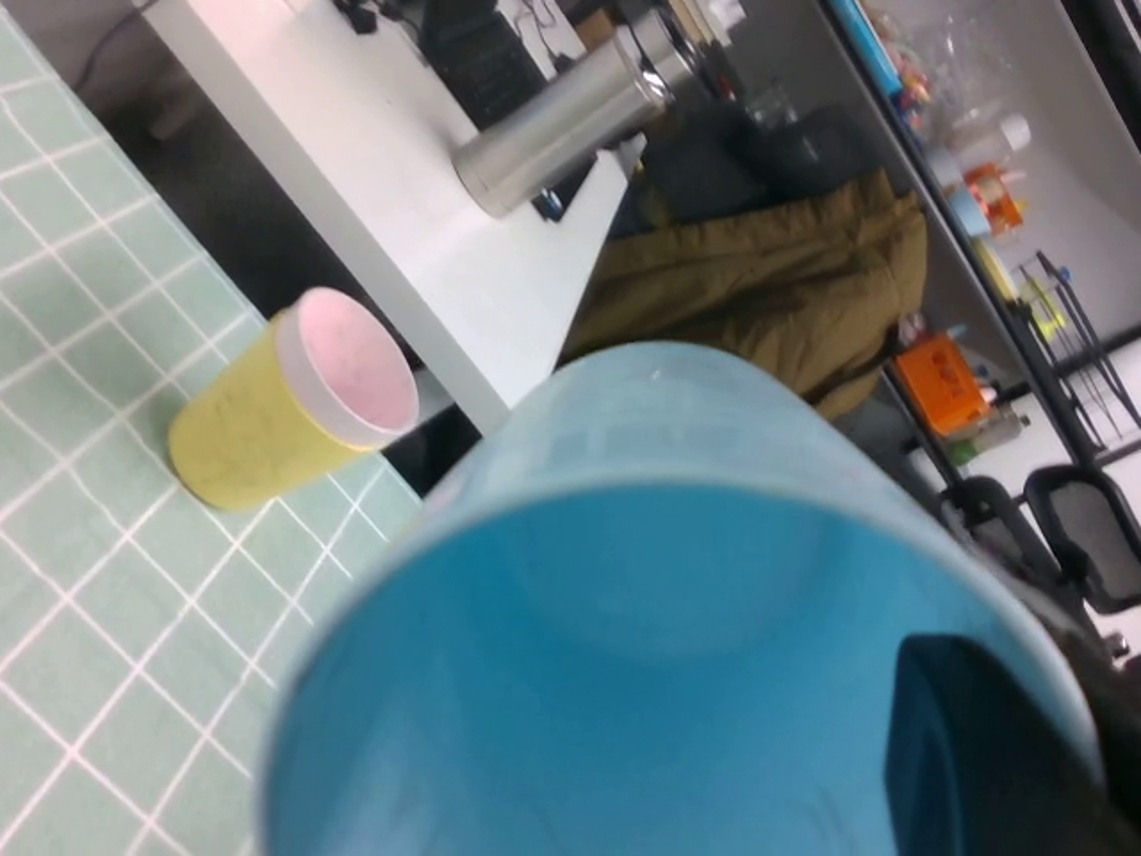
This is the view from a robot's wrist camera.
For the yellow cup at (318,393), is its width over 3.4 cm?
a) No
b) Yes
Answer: b
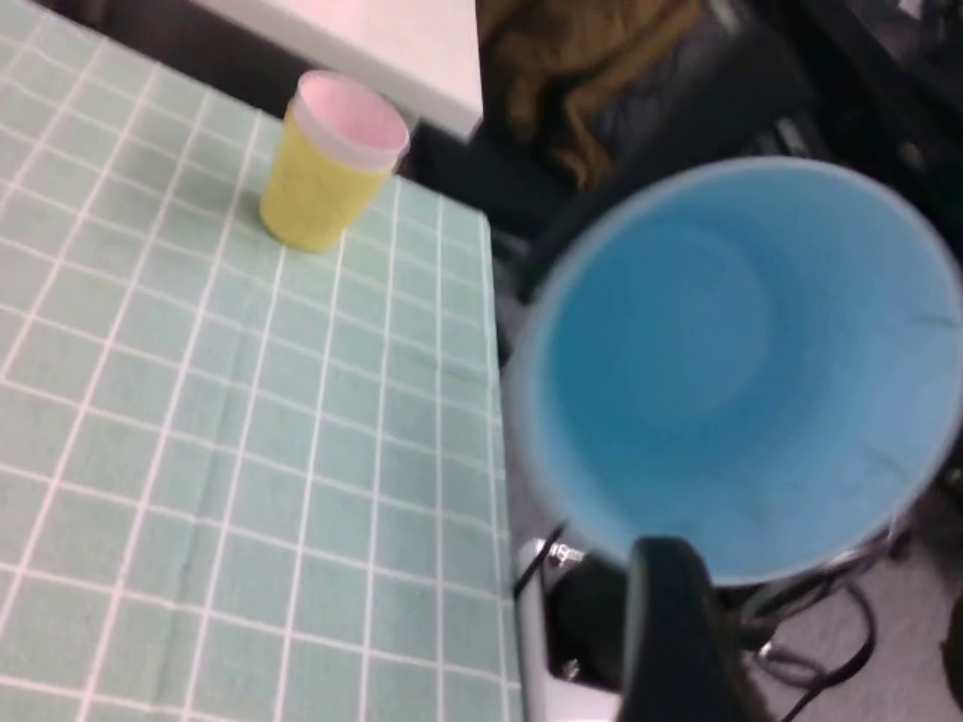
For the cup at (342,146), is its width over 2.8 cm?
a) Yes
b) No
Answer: a
